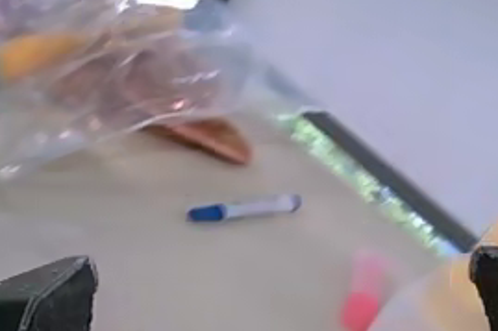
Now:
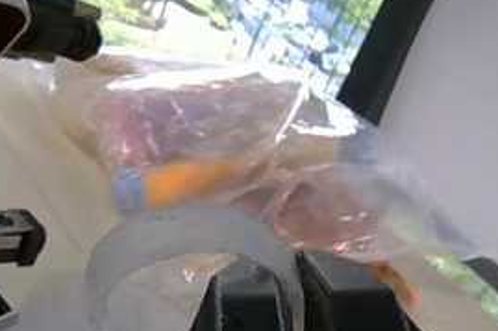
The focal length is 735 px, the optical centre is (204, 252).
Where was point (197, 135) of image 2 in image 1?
[41, 9]
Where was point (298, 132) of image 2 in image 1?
[140, 2]
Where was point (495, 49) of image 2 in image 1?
out of view
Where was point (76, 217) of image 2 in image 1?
out of view
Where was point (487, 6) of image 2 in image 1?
out of view
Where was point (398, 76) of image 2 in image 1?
out of view
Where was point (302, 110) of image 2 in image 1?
out of view
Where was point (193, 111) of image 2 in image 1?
out of view
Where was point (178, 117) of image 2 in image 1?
out of view
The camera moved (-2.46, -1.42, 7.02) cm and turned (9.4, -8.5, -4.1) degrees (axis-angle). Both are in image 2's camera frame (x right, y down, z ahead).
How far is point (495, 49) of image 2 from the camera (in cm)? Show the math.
Match in image 1: out of view, so can't triangulate
Depth: about 78.2 cm
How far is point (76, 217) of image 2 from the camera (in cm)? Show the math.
Match in image 1: out of view, so can't triangulate
Depth: about 53.6 cm
